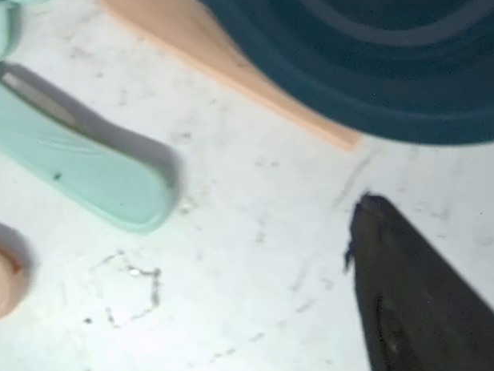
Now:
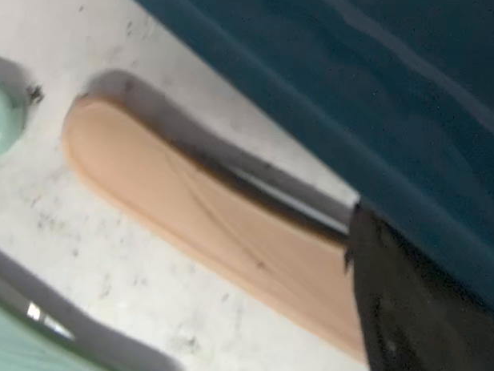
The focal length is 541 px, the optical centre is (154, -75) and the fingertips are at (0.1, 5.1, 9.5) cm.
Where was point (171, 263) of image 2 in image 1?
[173, 78]
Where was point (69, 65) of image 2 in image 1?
out of view
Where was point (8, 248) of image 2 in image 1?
[47, 74]
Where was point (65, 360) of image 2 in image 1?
[90, 145]
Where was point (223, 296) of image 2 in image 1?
[212, 101]
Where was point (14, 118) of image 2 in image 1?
out of view
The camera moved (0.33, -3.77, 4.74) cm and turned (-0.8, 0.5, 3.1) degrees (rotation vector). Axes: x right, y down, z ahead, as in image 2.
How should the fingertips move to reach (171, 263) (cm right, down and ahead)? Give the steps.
Match in image 1: (173, 78)
Lens distortion: small
Corrected for the turn = (173, 78) rotated by (0.8, -0.5, -3.1) degrees = (176, 69)
Disparity in y = 69 - 263 = -194 px
Pixels from centre = 69 - (-75) = 144 px
Depth = (focal length * move down - pixels from centre * move ahead) / disparity = (541 * (-3.77) - 144 * 4.74) / (-194) = (-2039.57 - 682.56) / (-194) = -2722.13 / (-194) = 14.0 cm
Right of the camera ~ 0.4 cm
Down from the camera ~ 8.2 cm
From the fingertips = (right, down, depth) - fingertips = (0.4, 8.2, 14.0) - (0.1, 5.1, 9.5) = (0.3, 3.1, 4.5) cm
Between the fingers? no
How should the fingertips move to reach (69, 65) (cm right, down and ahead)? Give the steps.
Match in image 1: out of view, so can't triangulate
Estimated depth ~ 16.4 cm
Right of the camera ~ -2.6 cm
Down from the camera ~ 4.0 cm
From the fingertips = (right, down, depth) - fingertips = (-2.6, 4.0, 16.4) - (0.1, 5.1, 9.5) = (-2.7, -1.1, 6.9) cm
Between the fingers? no
